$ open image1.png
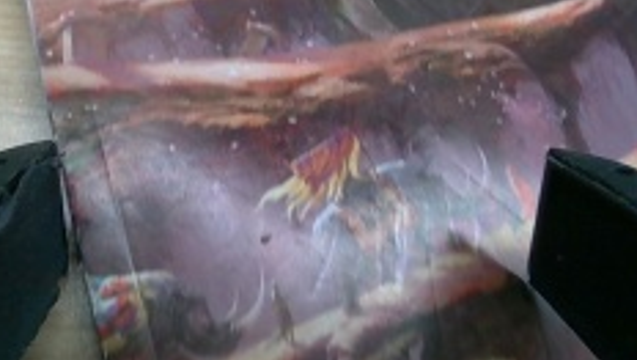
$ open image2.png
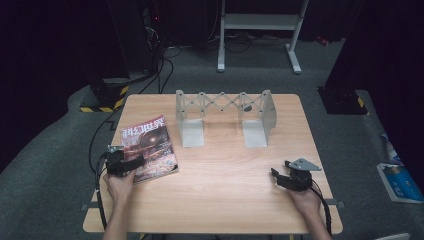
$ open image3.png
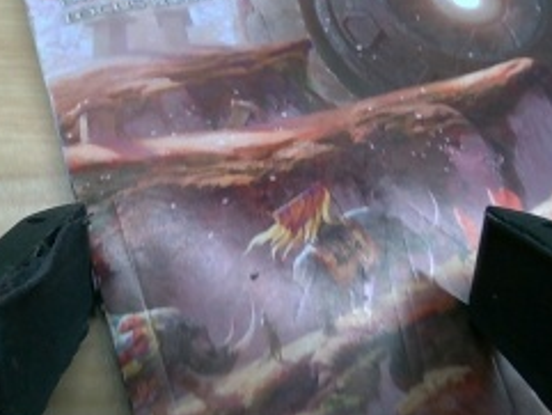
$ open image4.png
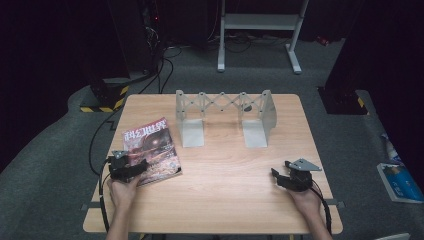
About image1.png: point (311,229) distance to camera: 99mm.
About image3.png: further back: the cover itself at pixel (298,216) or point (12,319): The cover itself at pixel (298,216).
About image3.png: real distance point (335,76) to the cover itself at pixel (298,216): 46mm.
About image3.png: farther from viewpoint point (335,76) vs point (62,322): Point (335,76).
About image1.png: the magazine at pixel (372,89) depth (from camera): 117mm.
